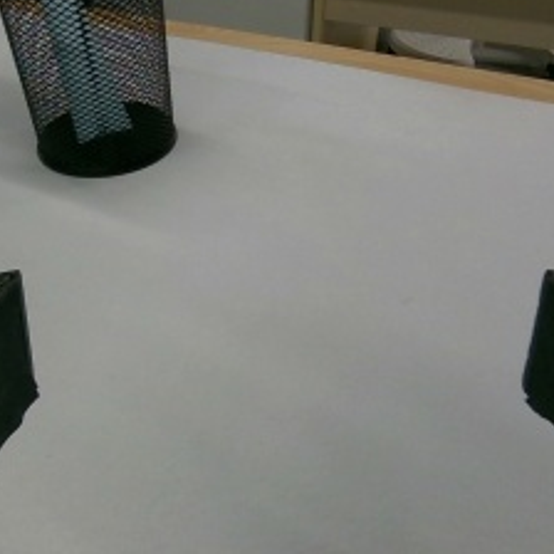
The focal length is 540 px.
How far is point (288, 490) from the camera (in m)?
0.158
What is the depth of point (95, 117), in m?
0.276
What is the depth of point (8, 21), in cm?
25.3
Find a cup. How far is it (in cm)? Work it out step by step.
Pixel: (90, 63)
Endpoints: (18, 71), (166, 62)
Apparent span = sqrt((166 - 18)^2 + (71 - 62)^2) = 148 px
Physical span ≈ 7.5 cm
Distance from the camera = focal length * physical span / apparent span = 540 * 7.5 / 148 = 27.4 cm
